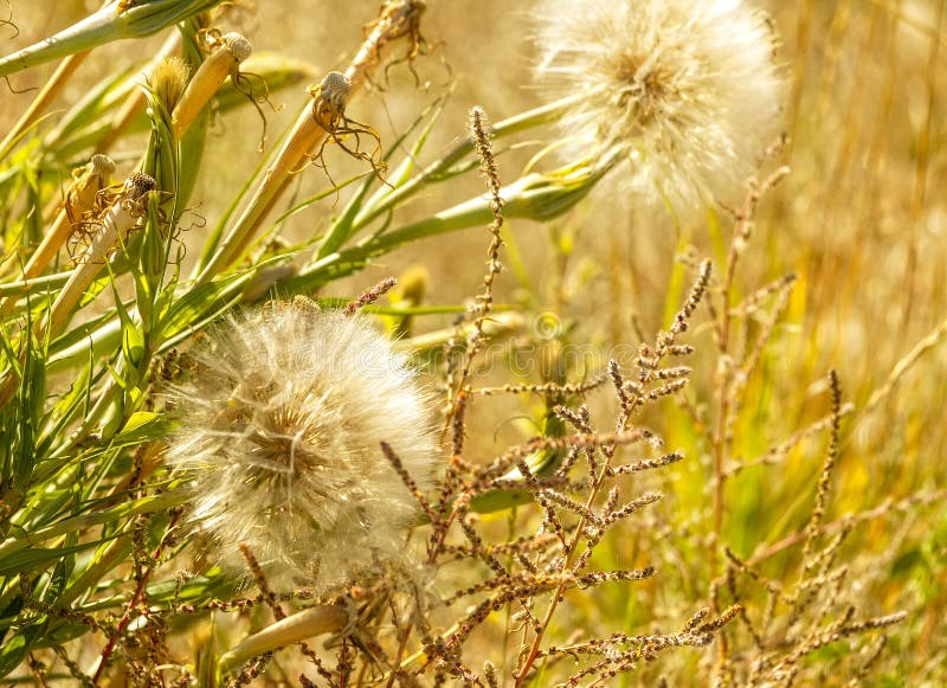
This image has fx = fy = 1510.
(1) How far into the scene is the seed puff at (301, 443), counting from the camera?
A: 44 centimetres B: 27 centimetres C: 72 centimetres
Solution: A
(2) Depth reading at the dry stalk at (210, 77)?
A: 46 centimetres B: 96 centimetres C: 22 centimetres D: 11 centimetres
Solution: A
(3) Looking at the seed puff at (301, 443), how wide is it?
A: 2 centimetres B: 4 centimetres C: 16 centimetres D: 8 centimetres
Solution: D
